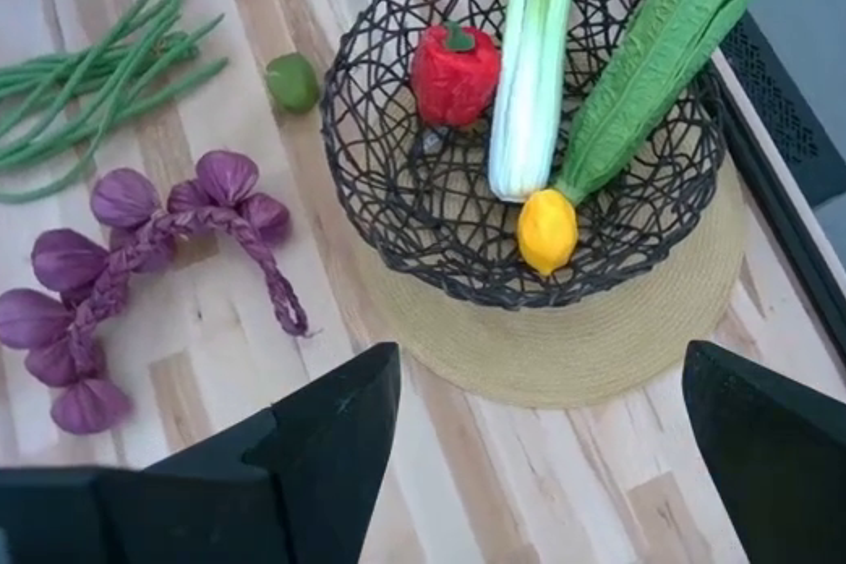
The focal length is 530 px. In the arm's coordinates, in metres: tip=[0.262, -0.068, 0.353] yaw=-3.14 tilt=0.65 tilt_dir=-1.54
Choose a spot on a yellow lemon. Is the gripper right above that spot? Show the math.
Yellow lemon: pixel (546, 224)
Where the gripper would land: (512, 414)
Error right in the picture: about 0.027 m
Error up in the picture: about 0.148 m
Picture right, in the arm's axes = (cos(yaw), sin(yaw)) = (cos(-3.14), sin(-3.14)) = (-1.000, -0.002)
Picture up, in the arm's axes = (-sin(yaw), cos(yaw)) = (0.002, -1.000)
Move = error right * picture right + error up * picture up = 0.027 * (-1.000, -0.002) + 0.148 * (0.002, -1.000) = (-0.027, -0.148) m
Goal = tip + move = (0.262, -0.068) + (-0.027, -0.148) = (0.235, -0.216) m
Distance to move = sqrt((-0.027)^2 + (-0.148)^2) = 0.150 m
Lined up (within 0.02 m)? 0.150 >= 0.02, so no
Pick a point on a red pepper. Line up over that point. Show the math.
Red pepper: pixel (457, 64)
Where the gripper would land: (512, 414)
Error right in the picture: about -0.045 m
Error up in the picture: about 0.270 m
Picture right, in the arm's axes = (cos(yaw), sin(yaw)) = (cos(-3.14), sin(-3.14)) = (-1.000, -0.002)
Picture up, in the arm's axes = (-sin(yaw), cos(yaw)) = (0.002, -1.000)
Move = error right * picture right + error up * picture up = -0.045 * (-1.000, -0.002) + 0.270 * (0.002, -1.000) = (0.046, -0.270) m
Goal = tip + move = (0.262, -0.068) + (0.046, -0.270) = (0.308, -0.338) m
Distance to move = sqrt(0.046^2 + (-0.270)^2) = 0.274 m
Lined up already (within 0.02 m)? 0.274 >= 0.02, so no
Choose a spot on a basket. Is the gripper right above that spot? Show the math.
Basket: pixel (428, 216)
Where the gripper would land: (512, 414)
Error right in the picture: about -0.078 m
Error up in the picture: about 0.177 m
Picture right, in the arm's axes = (cos(yaw), sin(yaw)) = (cos(-3.14), sin(-3.14)) = (-1.000, -0.002)
Picture up, in the arm's axes = (-sin(yaw), cos(yaw)) = (0.002, -1.000)
Move = error right * picture right + error up * picture up = -0.078 * (-1.000, -0.002) + 0.177 * (0.002, -1.000) = (0.078, -0.177) m
Goal = tip + move = (0.262, -0.068) + (0.078, -0.177) = (0.340, -0.245) m
Distance to move = sqrt(0.078^2 + (-0.177)^2) = 0.193 m
Lined up (within 0.02 m)? 0.193 >= 0.02, so no
